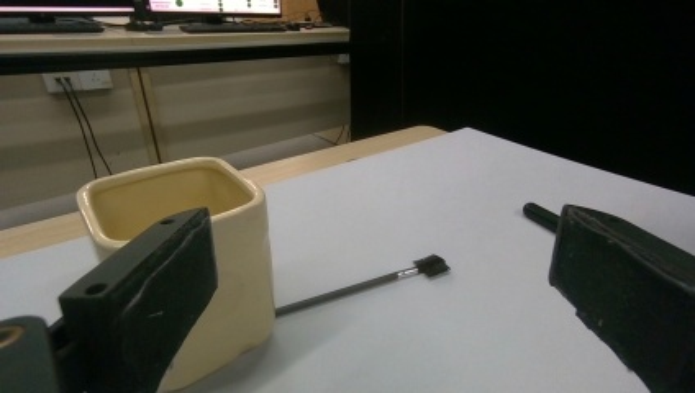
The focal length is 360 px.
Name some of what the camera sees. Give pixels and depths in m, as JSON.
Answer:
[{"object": "cup", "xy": [241, 282], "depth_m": 0.196}]

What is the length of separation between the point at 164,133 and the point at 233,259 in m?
1.38

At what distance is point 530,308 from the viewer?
27.5 centimetres

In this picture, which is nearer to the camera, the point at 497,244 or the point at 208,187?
the point at 208,187

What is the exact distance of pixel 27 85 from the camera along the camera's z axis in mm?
1034

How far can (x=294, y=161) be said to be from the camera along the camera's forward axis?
0.56 metres

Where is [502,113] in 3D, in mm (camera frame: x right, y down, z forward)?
(490, -263, 1125)

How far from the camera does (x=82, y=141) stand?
1.18m

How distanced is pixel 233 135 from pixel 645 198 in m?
1.46

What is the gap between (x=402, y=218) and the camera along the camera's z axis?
0.38m

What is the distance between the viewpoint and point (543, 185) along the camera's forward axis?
1.531ft

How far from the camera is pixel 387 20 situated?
134.2 centimetres

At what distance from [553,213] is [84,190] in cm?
40.4

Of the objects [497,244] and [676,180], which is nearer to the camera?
[497,244]

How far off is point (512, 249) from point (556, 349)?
0.375 feet

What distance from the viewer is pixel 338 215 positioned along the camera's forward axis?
0.38 m

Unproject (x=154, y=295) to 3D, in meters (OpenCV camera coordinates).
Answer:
(-0.036, 0.018, 0.065)
